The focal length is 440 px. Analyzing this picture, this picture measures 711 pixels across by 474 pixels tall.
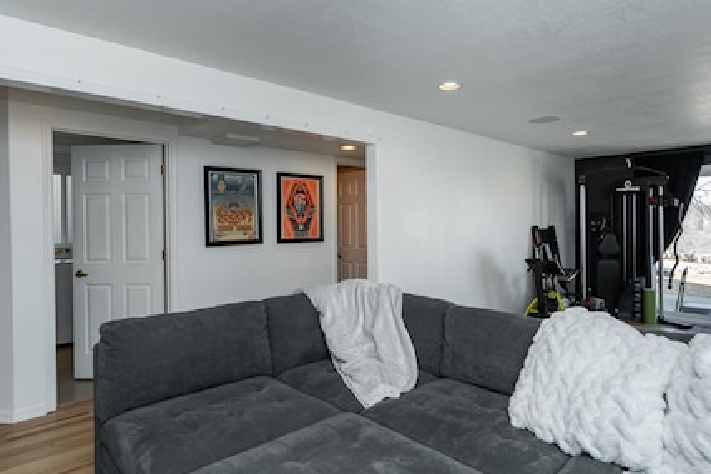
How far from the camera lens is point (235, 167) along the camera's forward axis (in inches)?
170

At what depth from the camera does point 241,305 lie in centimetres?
254

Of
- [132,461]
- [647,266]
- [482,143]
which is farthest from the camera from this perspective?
[647,266]

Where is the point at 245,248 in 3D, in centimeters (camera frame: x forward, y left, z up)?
(443, 109, -11)

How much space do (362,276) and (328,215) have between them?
83cm

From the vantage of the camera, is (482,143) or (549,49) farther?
(482,143)

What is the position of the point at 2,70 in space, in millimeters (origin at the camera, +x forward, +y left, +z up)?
(1991, 1571, 744)

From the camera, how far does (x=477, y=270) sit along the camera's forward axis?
4.74 meters

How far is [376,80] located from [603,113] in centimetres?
219

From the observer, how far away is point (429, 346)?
8.29 feet

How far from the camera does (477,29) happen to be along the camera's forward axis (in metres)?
2.08

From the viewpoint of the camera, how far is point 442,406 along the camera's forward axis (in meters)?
2.04

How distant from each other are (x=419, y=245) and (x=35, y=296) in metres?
2.96

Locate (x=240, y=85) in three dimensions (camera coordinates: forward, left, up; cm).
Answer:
(279, 73, 96)

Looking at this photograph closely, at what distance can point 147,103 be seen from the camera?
2.43 m

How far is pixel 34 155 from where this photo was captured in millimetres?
3128

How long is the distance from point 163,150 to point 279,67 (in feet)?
5.56

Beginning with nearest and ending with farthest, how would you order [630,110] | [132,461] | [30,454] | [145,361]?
[132,461], [145,361], [30,454], [630,110]

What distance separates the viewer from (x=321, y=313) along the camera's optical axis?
2.70 m

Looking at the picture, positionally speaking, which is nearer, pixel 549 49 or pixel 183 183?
pixel 549 49

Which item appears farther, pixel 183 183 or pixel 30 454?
pixel 183 183

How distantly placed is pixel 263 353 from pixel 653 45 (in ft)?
8.75

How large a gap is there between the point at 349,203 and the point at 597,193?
3.77 meters
